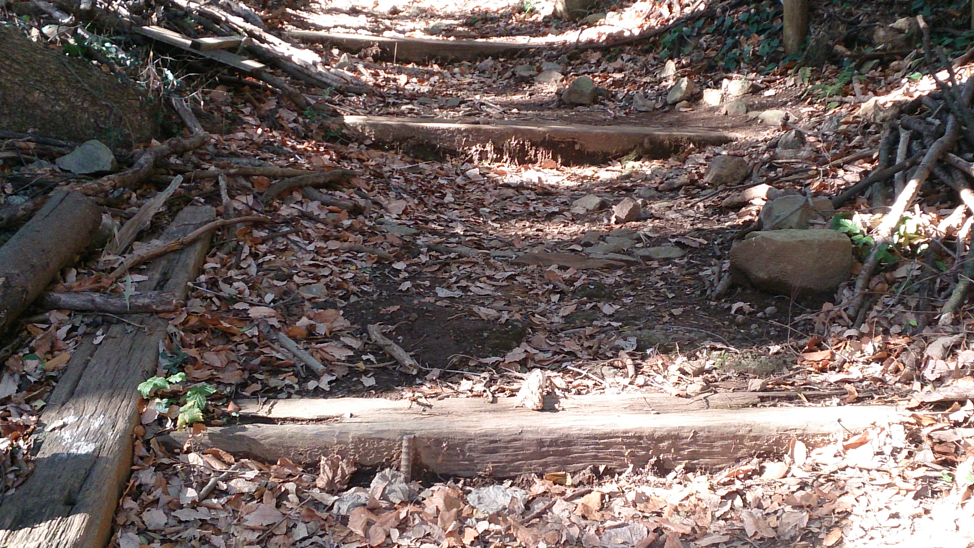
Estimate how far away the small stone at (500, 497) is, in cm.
289.3
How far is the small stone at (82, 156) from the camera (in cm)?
412.1
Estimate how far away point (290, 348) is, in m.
3.441
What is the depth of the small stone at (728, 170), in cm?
541.0
